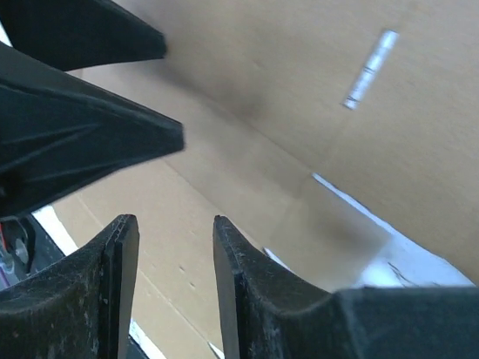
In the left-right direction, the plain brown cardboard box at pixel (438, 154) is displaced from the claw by 9.0 cm right.
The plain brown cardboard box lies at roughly 12.7 cm from the camera.
